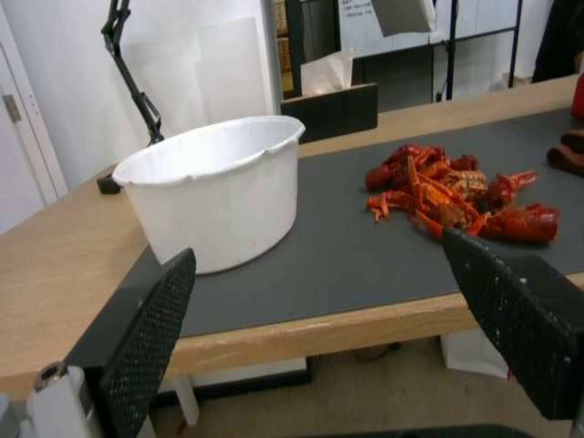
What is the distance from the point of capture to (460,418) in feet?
3.187

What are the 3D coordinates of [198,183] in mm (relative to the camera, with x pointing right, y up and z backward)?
(-96, 28, -306)

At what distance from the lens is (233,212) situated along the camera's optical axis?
32.8 cm

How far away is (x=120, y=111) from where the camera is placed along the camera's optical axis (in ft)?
2.851

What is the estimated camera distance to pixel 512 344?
0.078m

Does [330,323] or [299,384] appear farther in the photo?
[299,384]

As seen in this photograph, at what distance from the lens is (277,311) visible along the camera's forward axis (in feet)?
0.958

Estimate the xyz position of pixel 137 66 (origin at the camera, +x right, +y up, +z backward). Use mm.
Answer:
(-433, 326, -826)

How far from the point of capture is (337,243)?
359 millimetres

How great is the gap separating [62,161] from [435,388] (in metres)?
1.381

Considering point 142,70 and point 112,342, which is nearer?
point 112,342

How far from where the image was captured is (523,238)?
0.990 feet

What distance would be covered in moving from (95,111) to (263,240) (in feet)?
2.584

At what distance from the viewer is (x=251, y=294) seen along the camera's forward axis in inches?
12.44

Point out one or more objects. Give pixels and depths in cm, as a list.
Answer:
- white container (219, 182): 31.0 cm
- black tissue box (331, 106): 74.8 cm

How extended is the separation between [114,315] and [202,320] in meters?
0.228

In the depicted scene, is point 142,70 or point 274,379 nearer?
point 142,70

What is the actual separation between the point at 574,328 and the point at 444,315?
22.3cm
